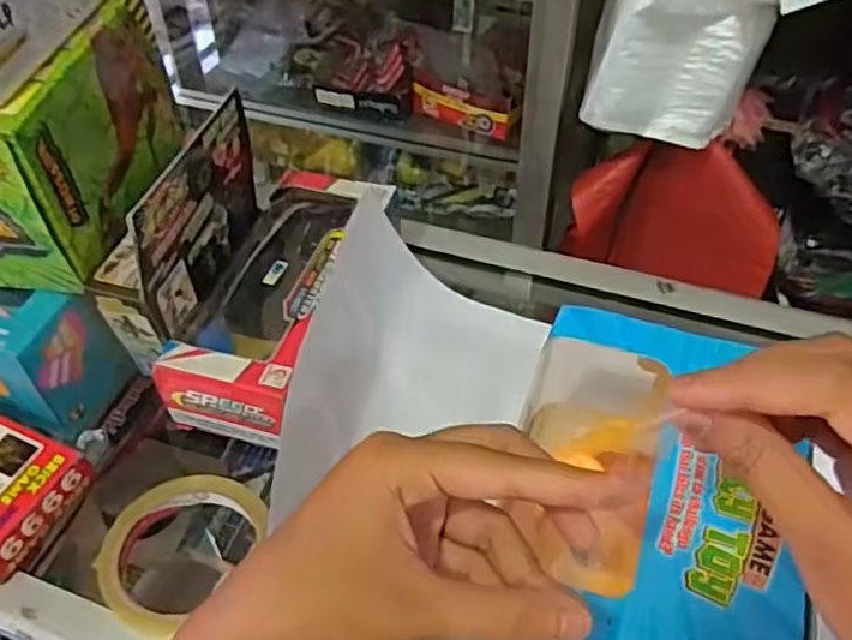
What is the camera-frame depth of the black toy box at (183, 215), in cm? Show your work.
Edges: (246, 124), (114, 334)
Actual size parallel to the image plane ~ 15.2 cm
Apparent size = sqrt((246 - 114)**2 + (334 - 124)**2) = 248 px
Focal length ~ 740 px
Depth = focal length * actual size / apparent size = 740 * 15.2 / 248 = 45.4 cm
